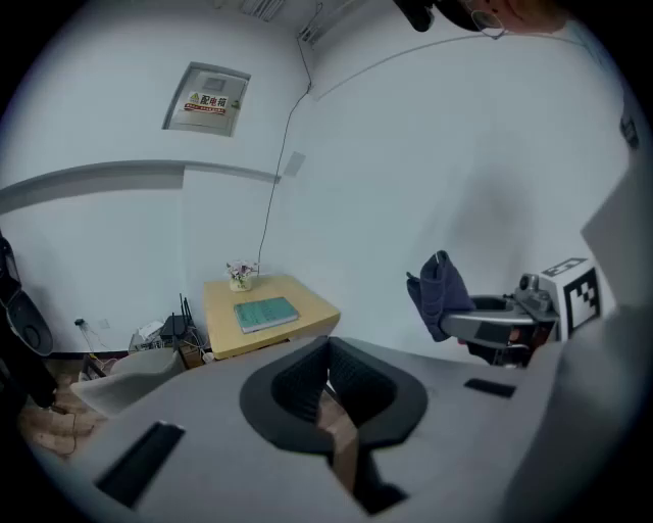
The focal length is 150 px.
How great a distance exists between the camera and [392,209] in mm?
579

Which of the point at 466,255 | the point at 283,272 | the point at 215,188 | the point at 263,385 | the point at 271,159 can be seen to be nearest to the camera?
the point at 263,385

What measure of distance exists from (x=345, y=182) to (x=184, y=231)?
1.04 metres

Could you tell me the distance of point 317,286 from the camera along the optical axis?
3.199 ft

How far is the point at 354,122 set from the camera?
2.168 feet

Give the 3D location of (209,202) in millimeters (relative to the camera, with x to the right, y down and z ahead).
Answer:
(-762, -384, 840)

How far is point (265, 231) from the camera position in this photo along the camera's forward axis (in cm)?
114.7

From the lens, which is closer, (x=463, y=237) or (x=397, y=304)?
(x=463, y=237)

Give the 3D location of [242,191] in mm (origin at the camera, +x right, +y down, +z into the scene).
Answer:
(-586, -490, 956)

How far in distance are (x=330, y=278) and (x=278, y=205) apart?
0.72m

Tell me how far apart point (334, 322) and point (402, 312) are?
37.1 cm

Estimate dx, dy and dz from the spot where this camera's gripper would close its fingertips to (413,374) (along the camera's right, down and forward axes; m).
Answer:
(0.033, -0.001, -0.054)

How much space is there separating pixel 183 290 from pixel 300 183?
115.4 centimetres

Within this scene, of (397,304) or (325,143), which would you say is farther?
(325,143)

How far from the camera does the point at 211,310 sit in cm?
60.3

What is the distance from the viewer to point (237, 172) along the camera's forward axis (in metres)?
0.89

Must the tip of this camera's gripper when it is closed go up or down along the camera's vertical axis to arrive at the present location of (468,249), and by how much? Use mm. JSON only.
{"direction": "up", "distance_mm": 89}

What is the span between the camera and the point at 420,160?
0.46 metres

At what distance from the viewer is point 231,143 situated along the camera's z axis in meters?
0.76

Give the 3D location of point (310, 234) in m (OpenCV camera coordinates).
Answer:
(-0.098, -0.175, 0.998)

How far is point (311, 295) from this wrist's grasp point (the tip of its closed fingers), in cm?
84.9

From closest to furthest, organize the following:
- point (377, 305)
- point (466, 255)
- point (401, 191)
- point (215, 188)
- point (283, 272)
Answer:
point (466, 255), point (401, 191), point (377, 305), point (215, 188), point (283, 272)

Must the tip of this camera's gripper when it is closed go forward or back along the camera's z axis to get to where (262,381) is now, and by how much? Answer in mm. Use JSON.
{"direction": "back", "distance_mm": 57}

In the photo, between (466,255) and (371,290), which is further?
(371,290)

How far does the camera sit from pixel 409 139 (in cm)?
47.7

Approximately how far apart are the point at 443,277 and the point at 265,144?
125.5cm

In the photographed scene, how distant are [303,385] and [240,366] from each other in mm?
37
